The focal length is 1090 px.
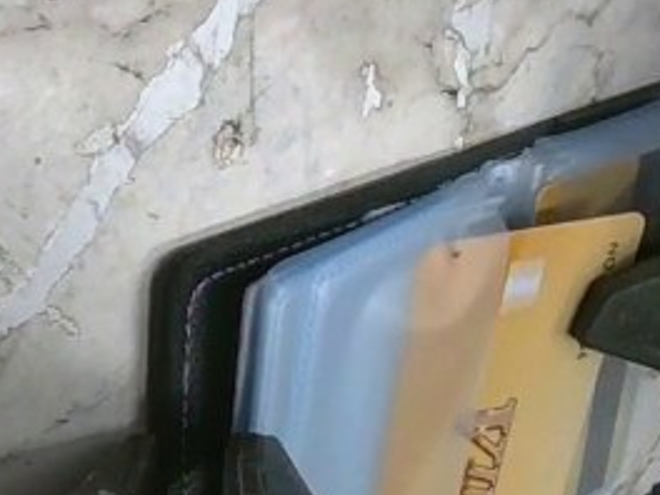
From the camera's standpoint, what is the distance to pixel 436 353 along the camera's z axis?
0.185m

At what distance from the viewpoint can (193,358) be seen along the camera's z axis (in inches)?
5.68

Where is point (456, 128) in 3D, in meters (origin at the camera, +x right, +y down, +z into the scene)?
(0.021, -0.020, 0.186)

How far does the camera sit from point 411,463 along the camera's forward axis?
0.190m

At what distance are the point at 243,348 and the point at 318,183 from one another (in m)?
0.027

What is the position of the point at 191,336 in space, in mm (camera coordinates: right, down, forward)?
(-19, 12, 143)

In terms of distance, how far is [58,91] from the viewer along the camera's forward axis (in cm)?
11.8

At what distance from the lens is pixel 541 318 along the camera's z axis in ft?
0.667

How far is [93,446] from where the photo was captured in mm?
140

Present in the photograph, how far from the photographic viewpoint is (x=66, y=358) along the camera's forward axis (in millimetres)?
131

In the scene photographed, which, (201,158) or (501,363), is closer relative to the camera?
(201,158)

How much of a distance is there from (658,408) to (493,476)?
0.135 m

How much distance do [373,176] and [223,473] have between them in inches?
2.08

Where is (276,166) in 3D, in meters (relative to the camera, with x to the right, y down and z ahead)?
(-0.008, -0.011, 0.151)

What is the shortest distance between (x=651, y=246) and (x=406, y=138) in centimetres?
6.6

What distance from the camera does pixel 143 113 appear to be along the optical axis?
12.9 centimetres

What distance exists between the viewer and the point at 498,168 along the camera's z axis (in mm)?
188

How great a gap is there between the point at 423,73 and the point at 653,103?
8.3 centimetres

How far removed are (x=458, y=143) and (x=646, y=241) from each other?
0.049 m
